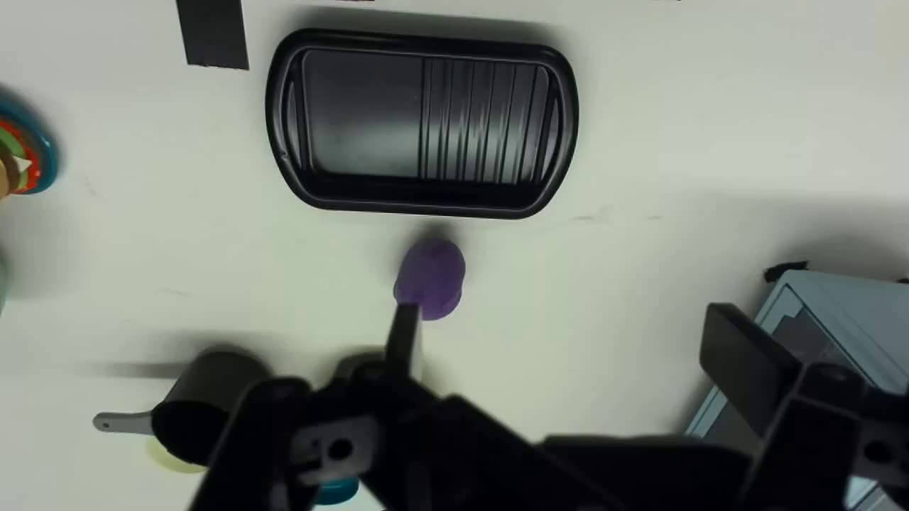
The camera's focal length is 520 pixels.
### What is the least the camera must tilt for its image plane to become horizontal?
About 34°.

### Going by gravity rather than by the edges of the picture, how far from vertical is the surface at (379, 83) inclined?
About 87°.

